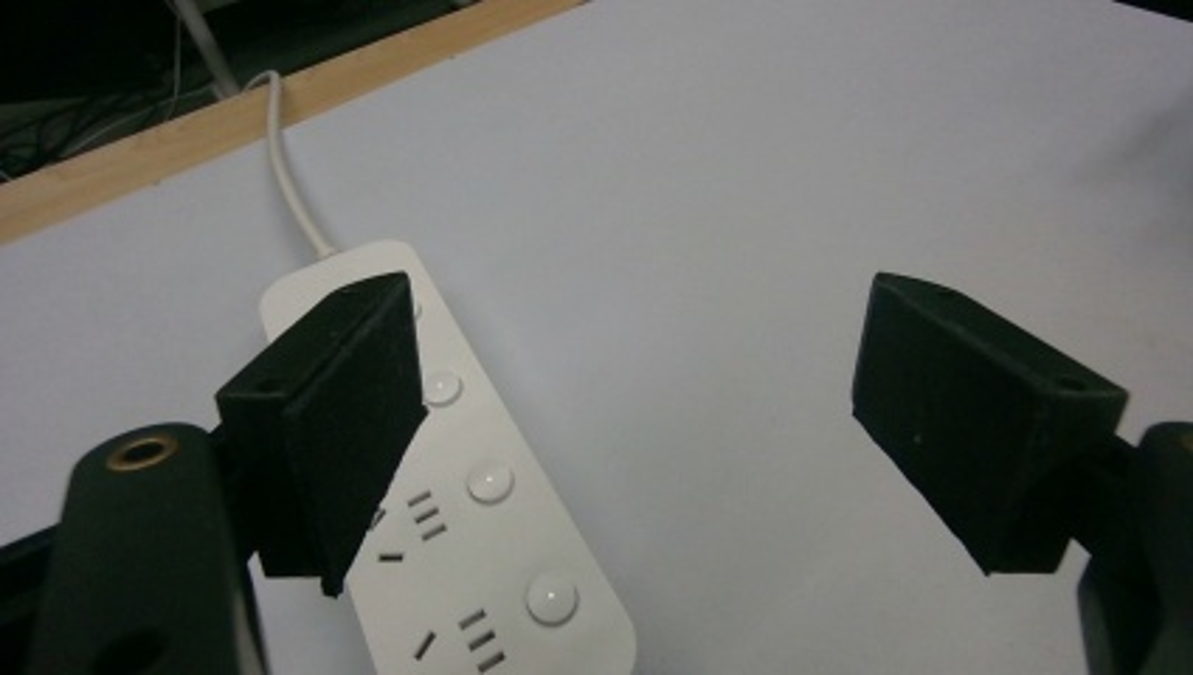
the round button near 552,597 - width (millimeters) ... 14
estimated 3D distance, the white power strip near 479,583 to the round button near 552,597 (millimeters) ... 22
